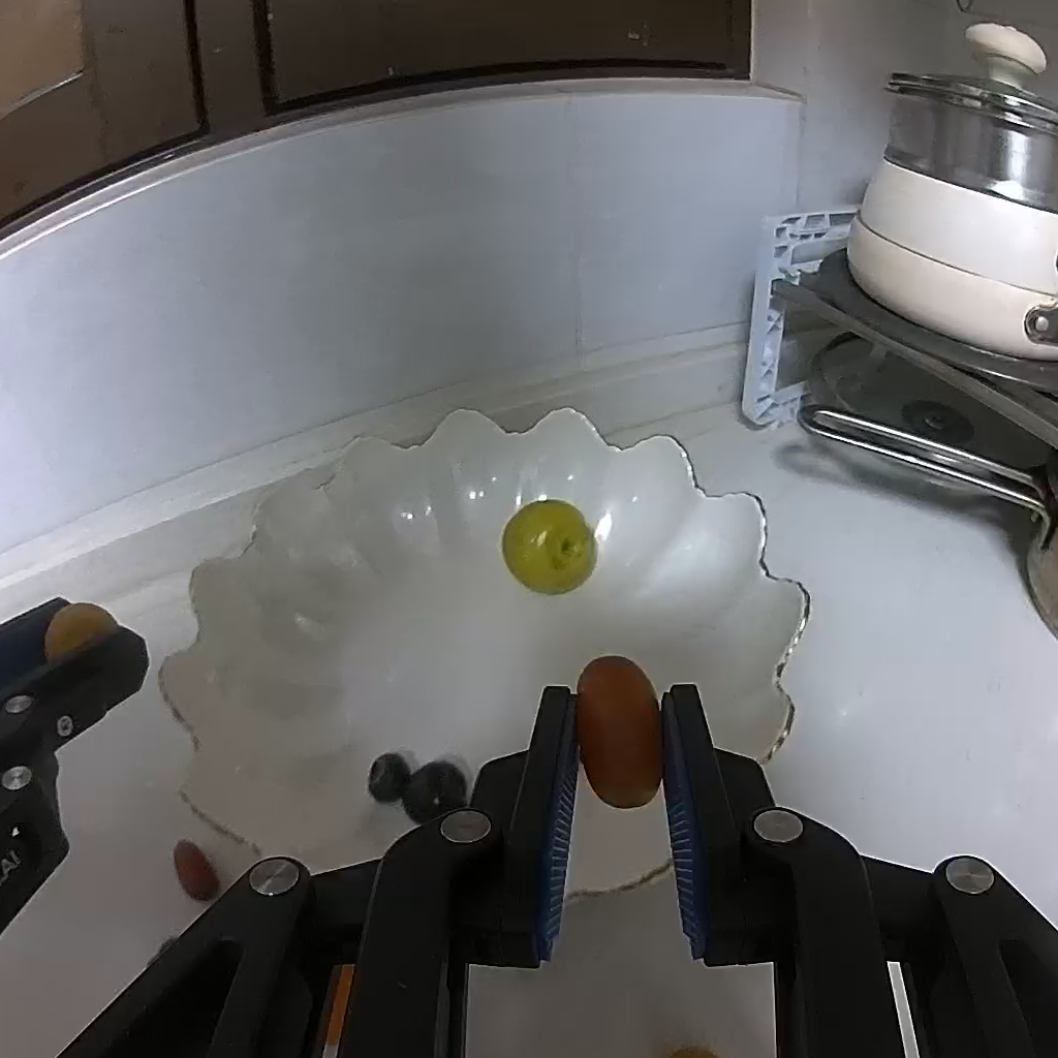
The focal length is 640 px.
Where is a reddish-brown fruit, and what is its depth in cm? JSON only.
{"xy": [196, 869], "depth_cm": 20.8}
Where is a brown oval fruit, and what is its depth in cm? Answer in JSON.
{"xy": [620, 733], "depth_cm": 11.2}
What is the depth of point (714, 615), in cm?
29.8
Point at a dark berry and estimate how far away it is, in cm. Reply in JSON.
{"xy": [390, 776], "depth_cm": 24.0}
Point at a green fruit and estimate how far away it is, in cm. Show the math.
Position in the image: (550, 547)
Edges: (516, 513), (584, 582)
Size in the image = sqrt((584 - 516)^2 + (582 - 513)^2) = 97 px
True size ≈ 5.0 cm
Distance from the camera = focal length * true size / size in the image = 640 * 5.0 / 97 = 33.0 cm
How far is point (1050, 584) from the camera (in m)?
0.314
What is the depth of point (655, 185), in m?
0.378
